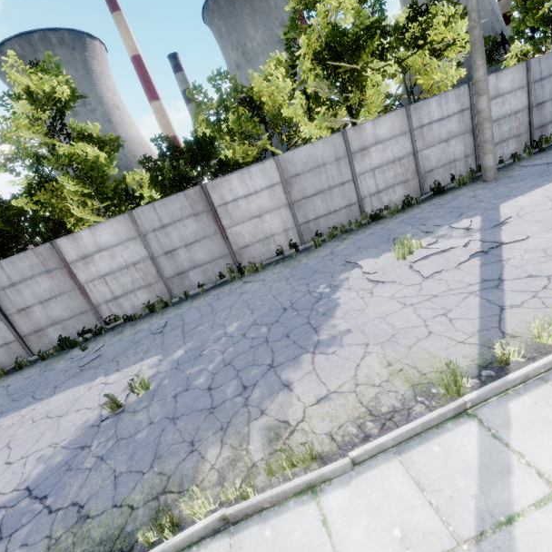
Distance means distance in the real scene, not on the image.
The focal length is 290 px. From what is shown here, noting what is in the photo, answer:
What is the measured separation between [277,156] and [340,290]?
622cm

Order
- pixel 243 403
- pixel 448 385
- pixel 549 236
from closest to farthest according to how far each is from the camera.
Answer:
pixel 448 385 → pixel 243 403 → pixel 549 236

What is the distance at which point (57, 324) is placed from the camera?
11170mm

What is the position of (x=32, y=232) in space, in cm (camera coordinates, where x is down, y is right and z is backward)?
(-193, -1099, -1300)

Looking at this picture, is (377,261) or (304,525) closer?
(304,525)

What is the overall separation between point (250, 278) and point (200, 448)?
6.94m

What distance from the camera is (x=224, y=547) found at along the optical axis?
3.00 metres

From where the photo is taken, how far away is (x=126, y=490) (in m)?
4.07

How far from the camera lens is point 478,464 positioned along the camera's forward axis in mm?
2917

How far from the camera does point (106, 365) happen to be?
26.9 ft

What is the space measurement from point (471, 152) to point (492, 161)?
2.04 metres

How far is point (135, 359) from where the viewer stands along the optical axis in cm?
793

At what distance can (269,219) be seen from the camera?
38.3 feet

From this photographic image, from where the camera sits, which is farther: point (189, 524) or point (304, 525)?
point (189, 524)

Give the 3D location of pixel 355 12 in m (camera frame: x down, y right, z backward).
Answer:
(-9.76, 2.94, -10.87)

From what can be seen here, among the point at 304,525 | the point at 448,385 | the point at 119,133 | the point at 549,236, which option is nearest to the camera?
the point at 304,525

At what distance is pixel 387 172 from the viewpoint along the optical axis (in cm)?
1231

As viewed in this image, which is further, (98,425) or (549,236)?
(549,236)

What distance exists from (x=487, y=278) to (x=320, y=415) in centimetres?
433

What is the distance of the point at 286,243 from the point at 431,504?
33.2 feet

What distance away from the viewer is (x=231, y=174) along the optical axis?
426 inches

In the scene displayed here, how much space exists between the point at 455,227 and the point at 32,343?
607 inches

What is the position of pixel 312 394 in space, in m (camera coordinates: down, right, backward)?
(1.85, 0.57, -4.53)
